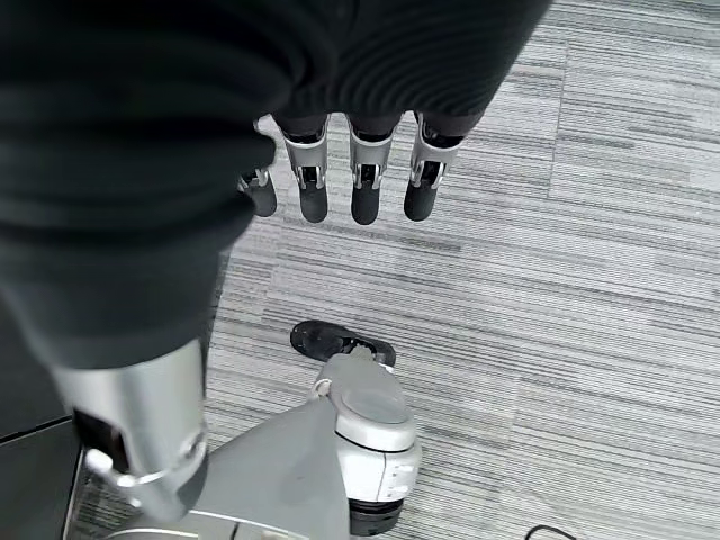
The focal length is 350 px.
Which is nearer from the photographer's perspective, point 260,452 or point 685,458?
point 260,452

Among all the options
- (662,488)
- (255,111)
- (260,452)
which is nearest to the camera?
(255,111)

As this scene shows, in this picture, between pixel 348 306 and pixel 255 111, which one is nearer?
pixel 255 111

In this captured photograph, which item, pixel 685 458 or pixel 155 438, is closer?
pixel 155 438

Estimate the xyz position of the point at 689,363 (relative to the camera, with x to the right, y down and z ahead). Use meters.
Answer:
(0.553, 0.122, 0.551)

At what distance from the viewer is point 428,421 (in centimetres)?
58.6

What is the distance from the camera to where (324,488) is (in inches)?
7.93

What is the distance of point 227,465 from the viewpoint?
0.617 ft

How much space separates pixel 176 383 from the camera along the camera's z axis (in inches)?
2.80

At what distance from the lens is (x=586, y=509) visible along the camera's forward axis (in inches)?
21.54

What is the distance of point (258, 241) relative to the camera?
654mm

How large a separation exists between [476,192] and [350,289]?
27.8 cm

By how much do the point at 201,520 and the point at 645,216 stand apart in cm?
74.1

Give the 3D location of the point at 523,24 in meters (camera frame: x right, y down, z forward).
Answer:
(0.033, -0.048, 0.064)

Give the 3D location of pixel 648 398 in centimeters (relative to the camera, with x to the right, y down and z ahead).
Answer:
(48.7, 17.6, 55.2)

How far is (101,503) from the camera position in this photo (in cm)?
63.7

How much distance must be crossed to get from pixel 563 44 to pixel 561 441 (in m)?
0.683

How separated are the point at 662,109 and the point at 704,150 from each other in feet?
0.320

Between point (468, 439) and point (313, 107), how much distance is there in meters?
0.608

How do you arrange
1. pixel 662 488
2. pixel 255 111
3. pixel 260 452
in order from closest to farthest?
pixel 255 111 < pixel 260 452 < pixel 662 488

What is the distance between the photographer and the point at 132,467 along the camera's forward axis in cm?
8.2

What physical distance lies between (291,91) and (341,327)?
55.0 centimetres

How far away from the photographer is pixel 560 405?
0.566m
